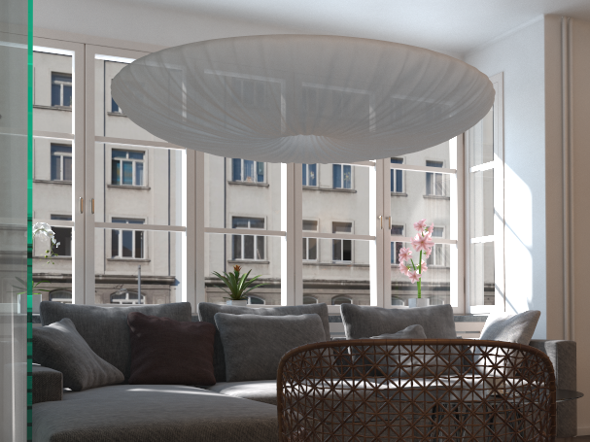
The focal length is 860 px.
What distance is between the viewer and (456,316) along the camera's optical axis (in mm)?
5958

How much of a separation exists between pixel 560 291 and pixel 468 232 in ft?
3.36

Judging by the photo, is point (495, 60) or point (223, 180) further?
point (223, 180)

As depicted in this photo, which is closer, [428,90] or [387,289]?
[428,90]

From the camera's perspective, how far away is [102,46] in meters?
5.55

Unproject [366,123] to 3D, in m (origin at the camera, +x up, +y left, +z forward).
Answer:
(0.34, -0.26, 3.07)

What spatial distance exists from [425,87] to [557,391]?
1372 mm

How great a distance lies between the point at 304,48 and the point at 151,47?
313 centimetres

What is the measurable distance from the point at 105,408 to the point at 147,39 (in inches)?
121

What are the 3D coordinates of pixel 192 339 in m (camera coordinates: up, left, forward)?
(-0.65, 0.56, 4.71)

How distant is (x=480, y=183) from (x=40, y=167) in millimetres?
36293

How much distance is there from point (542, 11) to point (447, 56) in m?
3.11

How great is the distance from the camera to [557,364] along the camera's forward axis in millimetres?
4792

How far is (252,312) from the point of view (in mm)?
5102

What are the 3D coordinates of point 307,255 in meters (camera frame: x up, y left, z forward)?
(-2.27, -0.82, 55.60)

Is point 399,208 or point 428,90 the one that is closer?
point 428,90

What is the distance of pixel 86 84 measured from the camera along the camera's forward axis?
5479mm

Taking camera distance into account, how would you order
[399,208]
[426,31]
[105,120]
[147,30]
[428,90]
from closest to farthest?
[428,90]
[147,30]
[426,31]
[399,208]
[105,120]

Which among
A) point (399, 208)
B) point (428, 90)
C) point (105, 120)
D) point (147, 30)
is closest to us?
point (428, 90)

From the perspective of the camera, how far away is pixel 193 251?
18.4 feet

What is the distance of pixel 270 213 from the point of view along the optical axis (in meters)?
56.3

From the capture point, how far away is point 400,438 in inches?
75.9

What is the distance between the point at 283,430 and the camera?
210 cm
